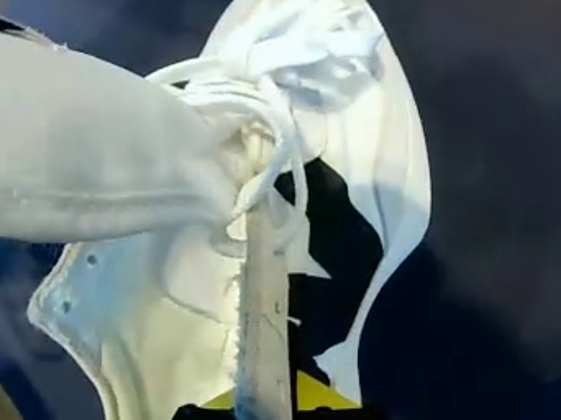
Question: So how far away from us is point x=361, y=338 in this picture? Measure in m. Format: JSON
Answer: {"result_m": 0.235}

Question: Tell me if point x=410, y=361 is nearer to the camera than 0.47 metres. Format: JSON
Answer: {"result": true}

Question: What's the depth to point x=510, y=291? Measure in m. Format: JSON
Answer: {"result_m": 0.214}

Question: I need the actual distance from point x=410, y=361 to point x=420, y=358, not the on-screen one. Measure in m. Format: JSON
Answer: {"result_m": 0.008}

